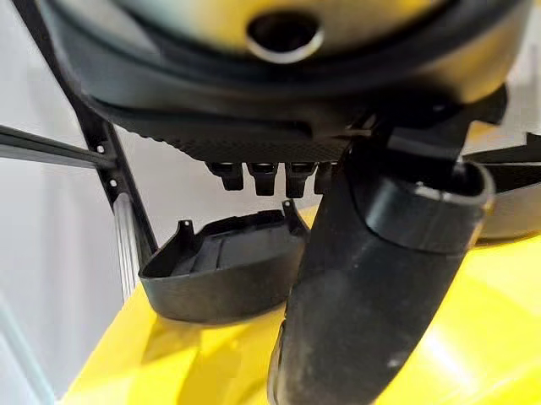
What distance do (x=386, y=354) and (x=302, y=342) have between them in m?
0.023

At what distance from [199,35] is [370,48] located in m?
0.029

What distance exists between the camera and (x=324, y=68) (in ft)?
0.150

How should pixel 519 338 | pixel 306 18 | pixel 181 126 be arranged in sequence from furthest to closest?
pixel 519 338 → pixel 181 126 → pixel 306 18

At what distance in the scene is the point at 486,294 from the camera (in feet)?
0.453

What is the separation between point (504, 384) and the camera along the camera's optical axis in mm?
98

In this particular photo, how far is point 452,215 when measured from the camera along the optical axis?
47mm

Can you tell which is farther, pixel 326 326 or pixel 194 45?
pixel 326 326

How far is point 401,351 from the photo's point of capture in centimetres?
6.2

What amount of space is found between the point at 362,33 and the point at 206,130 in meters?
0.041

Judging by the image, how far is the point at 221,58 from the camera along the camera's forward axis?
45 millimetres

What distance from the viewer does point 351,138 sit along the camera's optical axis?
62mm

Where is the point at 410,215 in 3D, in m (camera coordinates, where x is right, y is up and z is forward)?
(0.025, 0.000, 0.050)

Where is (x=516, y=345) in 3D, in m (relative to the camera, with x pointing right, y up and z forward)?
(0.102, -0.057, 0.110)

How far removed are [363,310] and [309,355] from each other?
0.082 ft

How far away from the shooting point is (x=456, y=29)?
39mm

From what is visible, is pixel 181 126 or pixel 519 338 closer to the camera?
pixel 181 126

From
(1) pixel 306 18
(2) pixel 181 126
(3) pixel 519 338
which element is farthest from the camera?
(3) pixel 519 338

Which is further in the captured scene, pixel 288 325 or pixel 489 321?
pixel 489 321

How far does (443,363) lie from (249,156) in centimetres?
12.0

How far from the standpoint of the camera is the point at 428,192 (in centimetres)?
4.7

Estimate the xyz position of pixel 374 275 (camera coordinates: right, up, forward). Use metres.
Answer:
(0.020, -0.013, 0.057)
